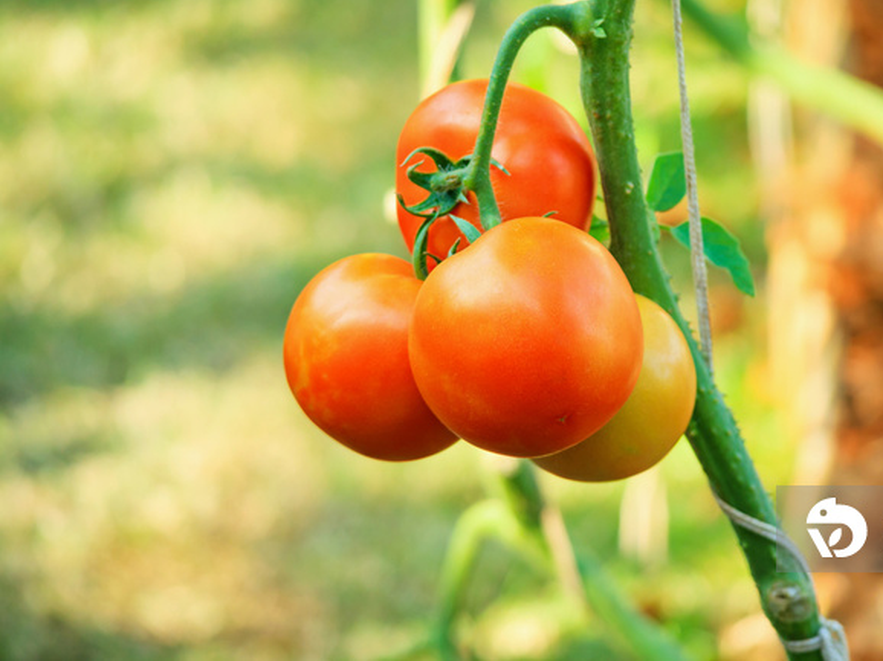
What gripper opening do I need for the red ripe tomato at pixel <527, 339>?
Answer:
6.3 cm
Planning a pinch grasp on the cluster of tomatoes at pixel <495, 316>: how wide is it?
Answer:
10.9 cm
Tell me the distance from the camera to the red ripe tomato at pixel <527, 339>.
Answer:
40.1 cm
